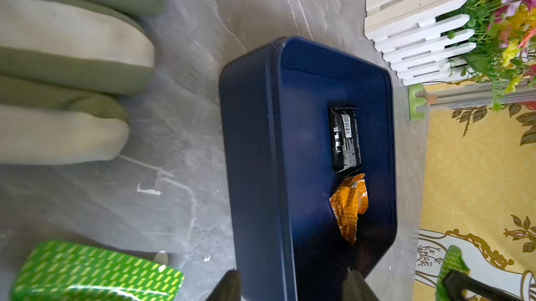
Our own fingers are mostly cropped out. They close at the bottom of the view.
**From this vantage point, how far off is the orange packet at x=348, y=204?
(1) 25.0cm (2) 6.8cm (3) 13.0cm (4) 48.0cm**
(1) 25.0cm

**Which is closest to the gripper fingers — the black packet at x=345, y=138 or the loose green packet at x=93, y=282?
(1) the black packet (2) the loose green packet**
(2) the loose green packet

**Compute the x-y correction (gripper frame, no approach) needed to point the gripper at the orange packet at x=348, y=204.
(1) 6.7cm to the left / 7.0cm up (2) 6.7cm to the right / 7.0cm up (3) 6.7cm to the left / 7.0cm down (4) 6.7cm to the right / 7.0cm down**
(4) 6.7cm to the right / 7.0cm down

